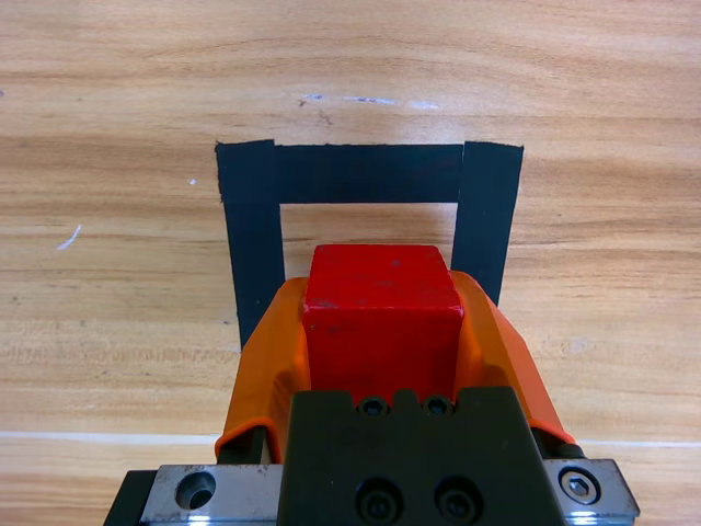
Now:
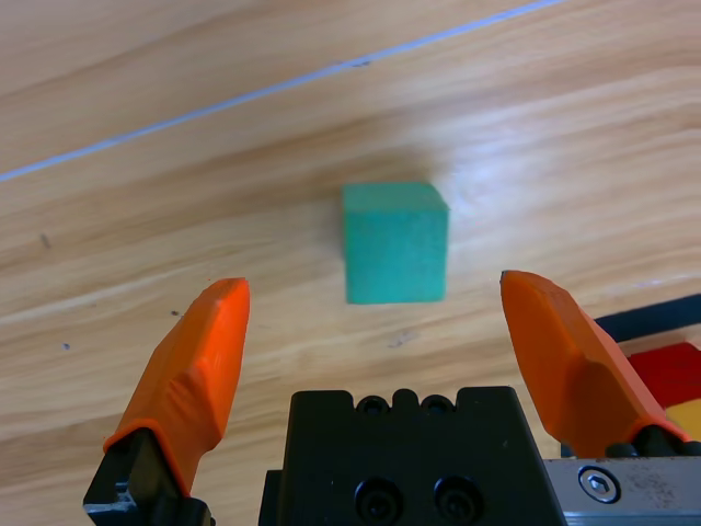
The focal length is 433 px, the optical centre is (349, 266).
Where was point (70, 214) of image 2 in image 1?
out of view
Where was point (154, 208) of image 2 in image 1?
out of view
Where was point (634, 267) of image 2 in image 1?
[354, 63]
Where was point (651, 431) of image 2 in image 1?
on the gripper
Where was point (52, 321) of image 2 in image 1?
out of view
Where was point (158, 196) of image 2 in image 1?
out of view
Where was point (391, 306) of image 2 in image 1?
out of view
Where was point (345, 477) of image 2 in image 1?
on the gripper
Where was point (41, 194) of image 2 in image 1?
out of view
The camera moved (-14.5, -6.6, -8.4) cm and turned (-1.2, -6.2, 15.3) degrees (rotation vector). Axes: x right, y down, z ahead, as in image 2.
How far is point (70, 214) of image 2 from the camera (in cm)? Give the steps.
In image 1: out of view, so can't triangulate
Depth: about 20.4 cm
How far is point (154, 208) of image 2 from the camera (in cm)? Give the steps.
In image 1: out of view, so can't triangulate
Depth: about 20.3 cm
